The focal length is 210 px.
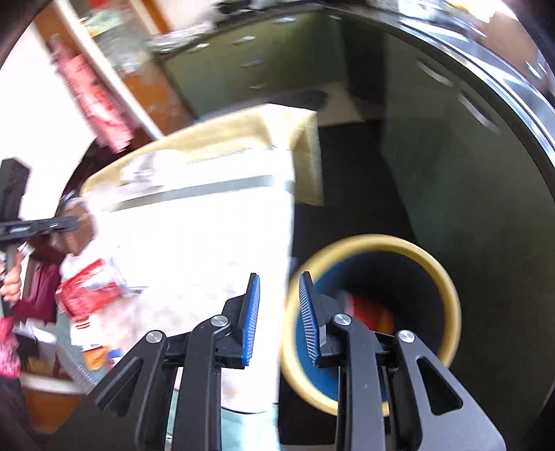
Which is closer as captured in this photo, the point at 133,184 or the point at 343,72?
the point at 133,184

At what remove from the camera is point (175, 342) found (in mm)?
70

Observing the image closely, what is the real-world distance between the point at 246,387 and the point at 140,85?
161.9 centimetres

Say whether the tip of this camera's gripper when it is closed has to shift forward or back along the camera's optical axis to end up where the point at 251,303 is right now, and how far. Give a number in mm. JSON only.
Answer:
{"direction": "back", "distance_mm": 32}

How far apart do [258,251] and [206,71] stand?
170.9 cm

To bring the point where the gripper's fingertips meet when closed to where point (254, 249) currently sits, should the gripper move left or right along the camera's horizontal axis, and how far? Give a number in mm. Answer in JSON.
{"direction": "left", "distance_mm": 25}

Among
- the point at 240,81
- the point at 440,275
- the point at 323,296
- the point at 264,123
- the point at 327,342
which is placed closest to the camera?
the point at 327,342

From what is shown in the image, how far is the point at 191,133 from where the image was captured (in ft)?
1.164

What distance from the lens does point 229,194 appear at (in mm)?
289

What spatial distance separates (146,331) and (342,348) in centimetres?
27.6

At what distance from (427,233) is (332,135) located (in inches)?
34.01

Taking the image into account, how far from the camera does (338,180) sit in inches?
41.06

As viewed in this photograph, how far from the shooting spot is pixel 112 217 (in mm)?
364

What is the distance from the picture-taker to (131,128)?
109.2cm

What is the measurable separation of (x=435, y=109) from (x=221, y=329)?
679mm

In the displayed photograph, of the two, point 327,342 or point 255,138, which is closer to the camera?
point 327,342

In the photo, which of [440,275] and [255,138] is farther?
[255,138]

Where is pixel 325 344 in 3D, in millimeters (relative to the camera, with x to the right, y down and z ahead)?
(19, 44, 71)

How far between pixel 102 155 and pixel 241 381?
1972 mm

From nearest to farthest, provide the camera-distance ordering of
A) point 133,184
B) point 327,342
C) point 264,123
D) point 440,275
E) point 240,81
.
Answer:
point 327,342 < point 440,275 < point 264,123 < point 133,184 < point 240,81

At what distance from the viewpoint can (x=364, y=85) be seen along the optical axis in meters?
0.915

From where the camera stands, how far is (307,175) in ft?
1.575

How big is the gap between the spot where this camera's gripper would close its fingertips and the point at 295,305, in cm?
13.5

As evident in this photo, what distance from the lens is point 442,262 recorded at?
21.62 inches

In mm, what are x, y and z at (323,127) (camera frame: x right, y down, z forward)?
(317, -679, 1293)

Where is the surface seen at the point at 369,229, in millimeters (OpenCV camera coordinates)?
(413, 3, 881)

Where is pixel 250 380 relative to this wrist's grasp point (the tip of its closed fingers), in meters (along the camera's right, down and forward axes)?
(-0.027, 0.120, 0.052)
